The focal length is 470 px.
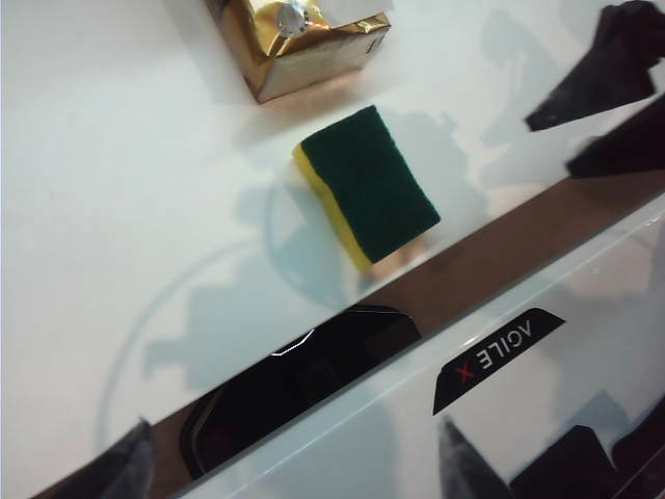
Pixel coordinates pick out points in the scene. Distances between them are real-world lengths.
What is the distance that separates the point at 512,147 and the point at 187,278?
0.303 metres

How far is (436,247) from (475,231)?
0.142 ft

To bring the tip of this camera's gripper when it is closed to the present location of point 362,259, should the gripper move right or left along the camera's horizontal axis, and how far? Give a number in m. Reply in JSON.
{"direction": "right", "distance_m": 0.025}

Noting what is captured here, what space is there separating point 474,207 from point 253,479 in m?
0.271

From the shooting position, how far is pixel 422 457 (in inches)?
13.85

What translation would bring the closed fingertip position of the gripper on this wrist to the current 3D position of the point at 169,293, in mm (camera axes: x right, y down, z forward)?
(-104, -10, 217)

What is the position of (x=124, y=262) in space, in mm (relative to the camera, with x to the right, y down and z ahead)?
(-140, 8, 306)

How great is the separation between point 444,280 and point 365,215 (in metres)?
0.107

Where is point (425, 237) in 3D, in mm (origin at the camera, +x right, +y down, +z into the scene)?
(69, -11, 384)

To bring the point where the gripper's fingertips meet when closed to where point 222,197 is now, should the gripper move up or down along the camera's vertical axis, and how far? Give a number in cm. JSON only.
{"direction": "up", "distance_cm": 7.6}

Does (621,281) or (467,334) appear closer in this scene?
(467,334)

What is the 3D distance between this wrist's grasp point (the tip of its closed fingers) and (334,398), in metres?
0.266

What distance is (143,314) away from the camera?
1.000ft

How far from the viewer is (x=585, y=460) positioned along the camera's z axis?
1.244 feet

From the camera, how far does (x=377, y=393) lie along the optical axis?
0.351m

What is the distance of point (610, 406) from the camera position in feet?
1.370

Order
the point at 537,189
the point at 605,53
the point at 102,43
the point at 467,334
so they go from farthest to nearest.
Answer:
the point at 537,189 → the point at 467,334 → the point at 102,43 → the point at 605,53

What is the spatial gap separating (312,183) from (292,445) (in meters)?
0.188

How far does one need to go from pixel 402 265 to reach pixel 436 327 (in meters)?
0.065

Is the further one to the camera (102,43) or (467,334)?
(467,334)

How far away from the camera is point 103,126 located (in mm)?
315

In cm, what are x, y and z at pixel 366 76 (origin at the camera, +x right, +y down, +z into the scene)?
(2.0, -14.4, 38.9)

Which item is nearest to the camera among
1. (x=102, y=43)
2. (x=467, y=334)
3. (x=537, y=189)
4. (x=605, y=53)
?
(x=605, y=53)

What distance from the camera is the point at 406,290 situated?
1.252 feet

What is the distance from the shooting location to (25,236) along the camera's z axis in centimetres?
29.0

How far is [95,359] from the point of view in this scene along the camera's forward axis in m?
0.292

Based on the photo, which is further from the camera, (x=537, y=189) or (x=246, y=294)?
(x=537, y=189)
